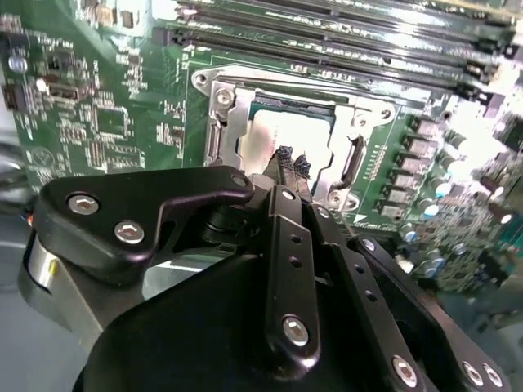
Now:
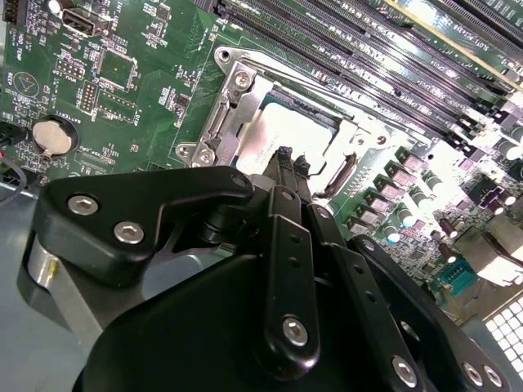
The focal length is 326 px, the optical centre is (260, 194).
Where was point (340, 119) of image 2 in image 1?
[334, 106]
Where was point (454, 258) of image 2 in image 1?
[510, 216]
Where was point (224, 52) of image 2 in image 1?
[200, 76]
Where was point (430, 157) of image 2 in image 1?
[446, 116]
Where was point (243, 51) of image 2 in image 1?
[217, 70]
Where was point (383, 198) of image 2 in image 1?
[407, 172]
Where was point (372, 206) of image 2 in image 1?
[396, 184]
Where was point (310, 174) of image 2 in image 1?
[319, 170]
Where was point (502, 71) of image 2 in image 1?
[500, 2]
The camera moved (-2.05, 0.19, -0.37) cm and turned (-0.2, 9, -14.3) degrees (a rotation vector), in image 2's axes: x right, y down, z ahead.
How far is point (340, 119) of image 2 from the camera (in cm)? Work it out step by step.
Match in image 1: (334, 106)
Lens distortion: small
With the camera's turn undone = (334, 106) rotated by (0.2, -9, 14.3) degrees = (301, 121)
Disparity in x = 301 - 340 = -39 px
Pixels from centre = 301 - 260 = 41 px
Depth = (focal length * move right - pixels from centre * move ahead) / disparity = (326 * (-2.05) - 41 * (-0.37)) / (-39) = (-668.3 - (-15.17)) / (-39) = -653.13 / (-39) = 16.7 cm
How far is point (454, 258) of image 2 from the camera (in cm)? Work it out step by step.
Match in image 1: (510, 216)
Lens distortion: small
With the camera's turn undone = (510, 216) rotated by (0.2, -9, 14.3) degrees = (426, 262)
Disparity in x = 426 - 454 = -28 px
Pixels from centre = 426 - 260 = 166 px
Depth = (focal length * move right - pixels from centre * move ahead) / disparity = (326 * (-2.05) - 166 * (-0.37)) / (-28) = (-668.3 - (-61.42)) / (-28) = -606.88 / (-28) = 21.7 cm
